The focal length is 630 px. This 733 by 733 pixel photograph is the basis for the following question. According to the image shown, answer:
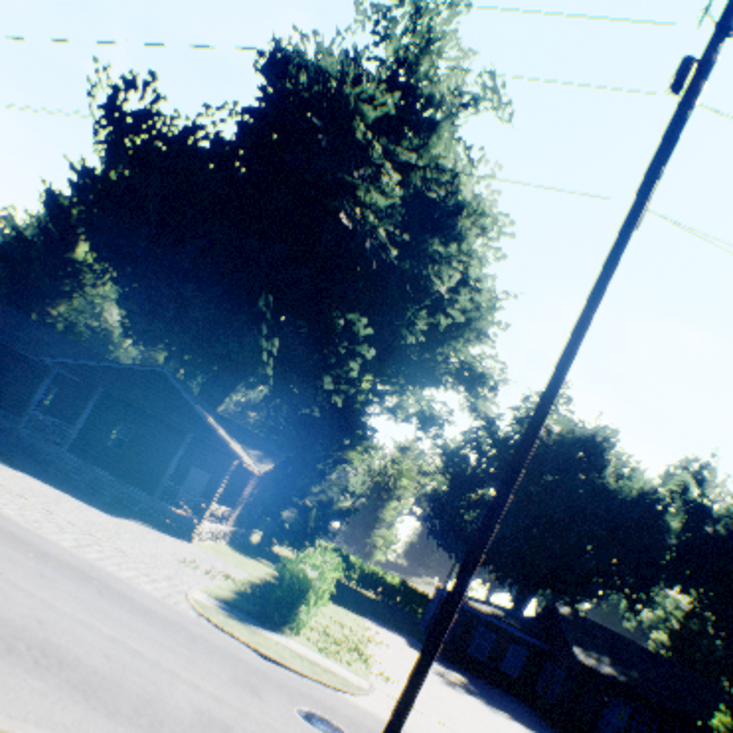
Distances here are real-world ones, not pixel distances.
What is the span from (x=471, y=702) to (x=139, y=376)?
20964mm

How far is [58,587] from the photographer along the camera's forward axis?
12.2 meters

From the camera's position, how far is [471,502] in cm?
5842

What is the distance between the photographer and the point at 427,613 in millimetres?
47484

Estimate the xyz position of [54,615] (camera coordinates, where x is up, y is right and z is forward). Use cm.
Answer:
(-437, -547, 1056)

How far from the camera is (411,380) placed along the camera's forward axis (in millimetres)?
50529

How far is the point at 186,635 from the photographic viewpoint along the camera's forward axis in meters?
13.4

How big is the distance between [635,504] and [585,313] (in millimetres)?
49197

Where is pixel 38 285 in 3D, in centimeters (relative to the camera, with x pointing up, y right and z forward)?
(619, -2598, 5036)

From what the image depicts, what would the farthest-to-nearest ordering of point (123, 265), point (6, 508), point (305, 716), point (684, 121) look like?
point (123, 265), point (6, 508), point (305, 716), point (684, 121)

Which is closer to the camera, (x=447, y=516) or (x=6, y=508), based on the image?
(x=6, y=508)

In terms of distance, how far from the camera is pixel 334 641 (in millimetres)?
22237

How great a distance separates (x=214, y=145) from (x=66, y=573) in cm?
2727

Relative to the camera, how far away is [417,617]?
57.5 m

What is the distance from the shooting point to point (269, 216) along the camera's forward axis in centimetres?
3389

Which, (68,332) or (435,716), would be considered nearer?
(435,716)

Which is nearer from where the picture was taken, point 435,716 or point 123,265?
point 435,716

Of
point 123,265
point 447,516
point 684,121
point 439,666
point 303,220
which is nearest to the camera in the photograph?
point 684,121

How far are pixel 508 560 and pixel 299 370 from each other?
92.2 ft

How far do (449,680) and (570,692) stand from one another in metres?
6.64

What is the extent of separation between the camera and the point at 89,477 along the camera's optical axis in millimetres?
28682

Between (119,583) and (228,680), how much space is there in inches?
179

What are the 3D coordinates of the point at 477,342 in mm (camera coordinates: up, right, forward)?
(1571, 8291, 48222)
